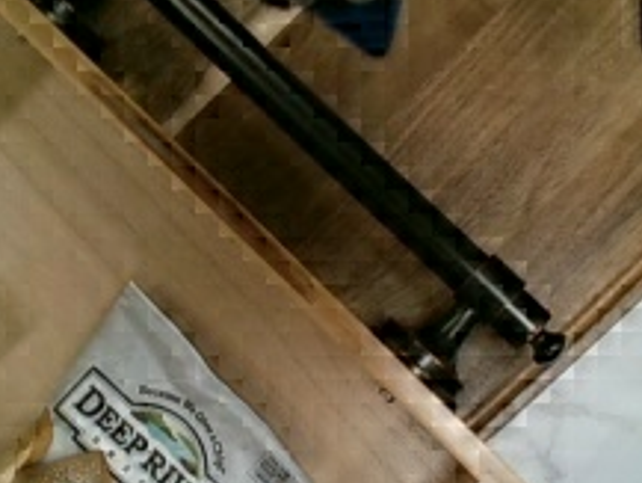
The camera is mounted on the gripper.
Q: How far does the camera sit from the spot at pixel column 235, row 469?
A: 413 mm
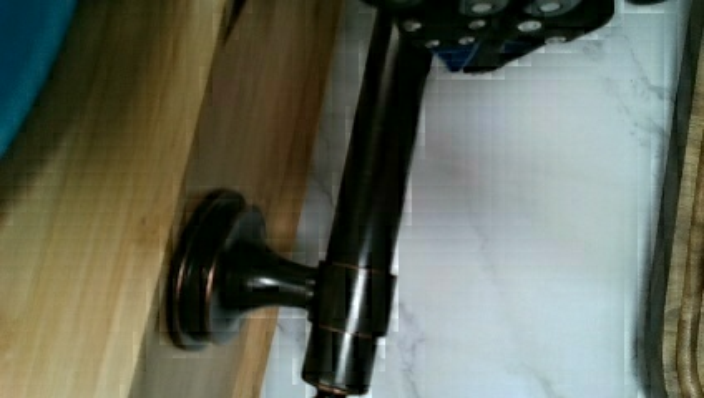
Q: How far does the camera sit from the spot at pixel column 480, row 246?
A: 240 mm
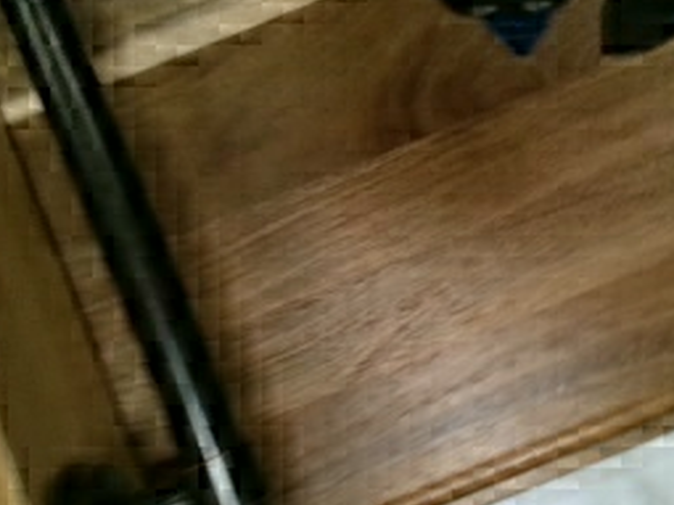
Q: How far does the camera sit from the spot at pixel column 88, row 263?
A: 358 mm
